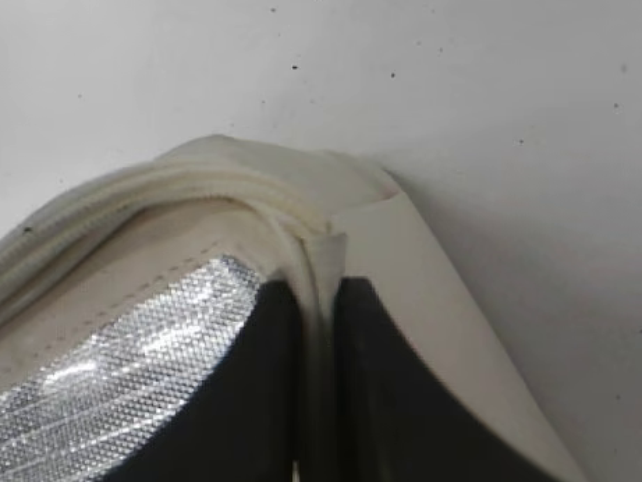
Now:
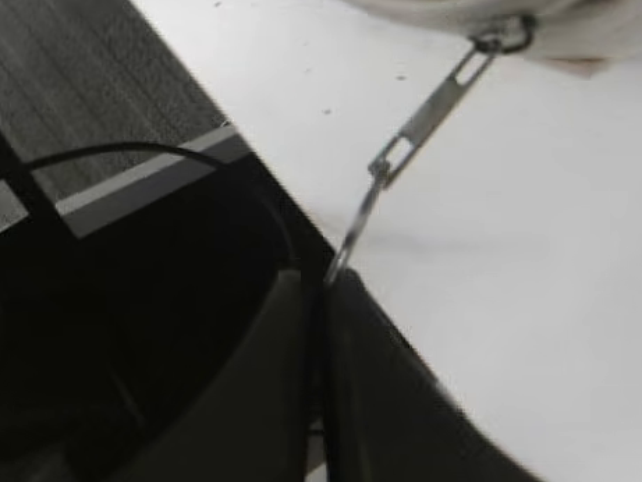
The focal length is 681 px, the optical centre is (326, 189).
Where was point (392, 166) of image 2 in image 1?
out of view
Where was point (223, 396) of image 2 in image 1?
on the gripper
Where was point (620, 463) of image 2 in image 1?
out of view
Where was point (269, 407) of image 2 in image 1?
on the gripper
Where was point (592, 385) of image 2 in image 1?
out of view
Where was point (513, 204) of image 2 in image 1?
out of view
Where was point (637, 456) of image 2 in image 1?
out of view
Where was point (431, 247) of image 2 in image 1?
out of view
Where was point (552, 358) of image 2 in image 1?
out of view
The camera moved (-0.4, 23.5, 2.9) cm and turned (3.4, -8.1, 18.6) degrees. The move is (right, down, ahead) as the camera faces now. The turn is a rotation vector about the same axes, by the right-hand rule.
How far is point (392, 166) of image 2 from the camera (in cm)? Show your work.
In image 1: out of view, so can't triangulate
Estimated depth ≈ 25.5 cm
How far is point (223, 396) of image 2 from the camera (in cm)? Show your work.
In image 1: it moves with the camera, so can't triangulate
Estimated depth ≈ 8.1 cm
